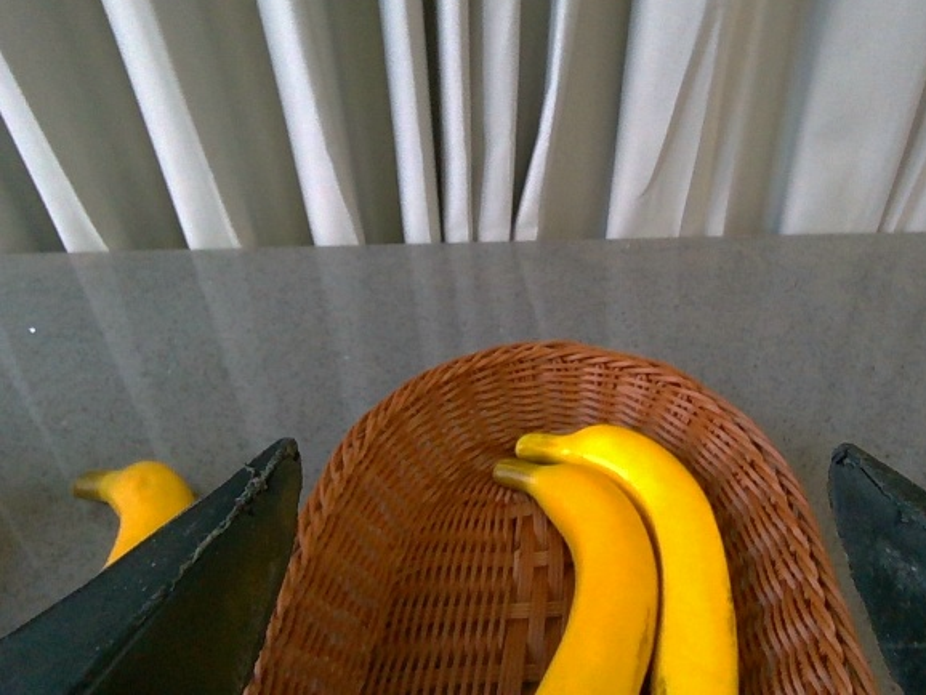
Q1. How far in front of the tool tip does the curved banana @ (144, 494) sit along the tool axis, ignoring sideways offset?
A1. 0.182 m

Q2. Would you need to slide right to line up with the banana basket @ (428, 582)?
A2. no

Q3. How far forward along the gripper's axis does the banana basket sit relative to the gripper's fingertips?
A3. 0.141 m

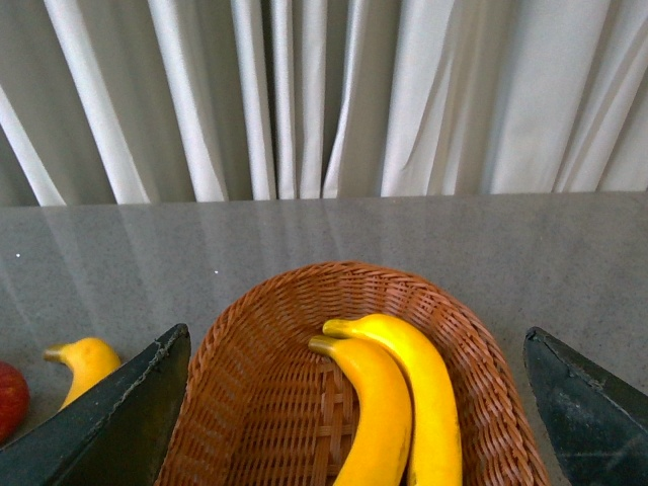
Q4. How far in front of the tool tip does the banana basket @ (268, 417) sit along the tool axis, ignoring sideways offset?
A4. 0.139 m

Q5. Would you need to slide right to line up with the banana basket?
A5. no

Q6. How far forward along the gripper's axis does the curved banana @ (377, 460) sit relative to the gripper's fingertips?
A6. 0.073 m

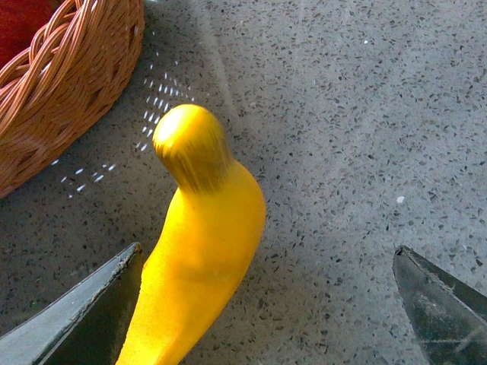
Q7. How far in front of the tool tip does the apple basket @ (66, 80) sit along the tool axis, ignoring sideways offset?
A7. 0.051 m

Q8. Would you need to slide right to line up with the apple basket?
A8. no

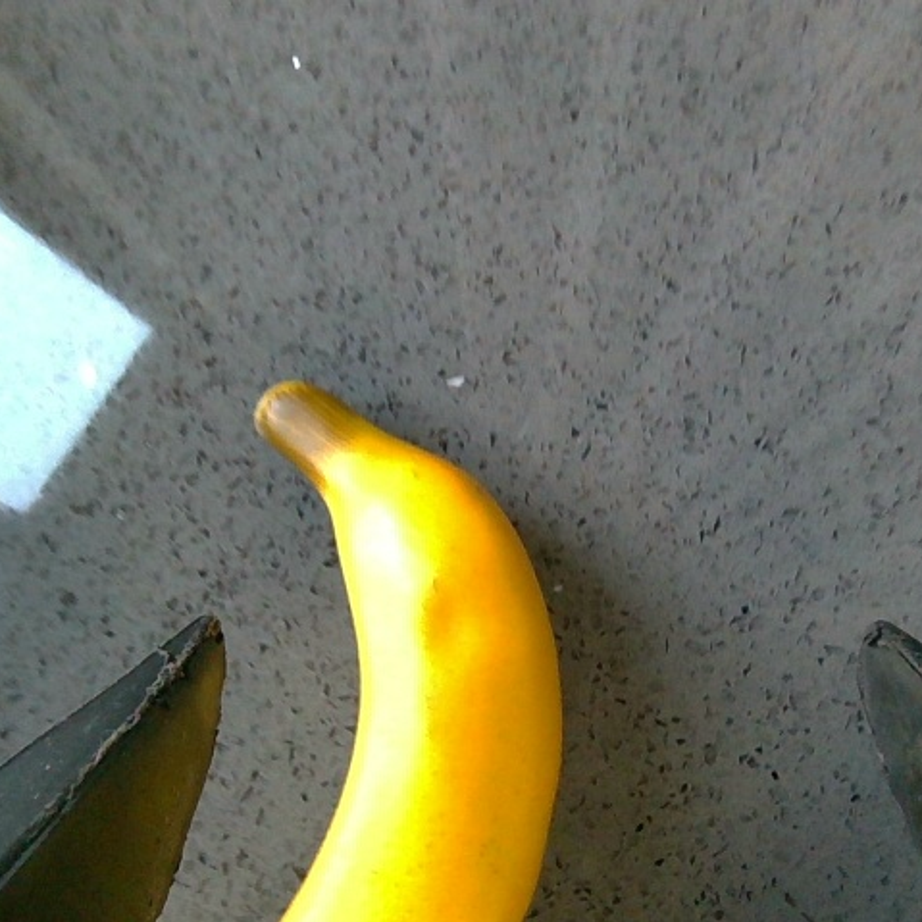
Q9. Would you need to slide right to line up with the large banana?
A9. no

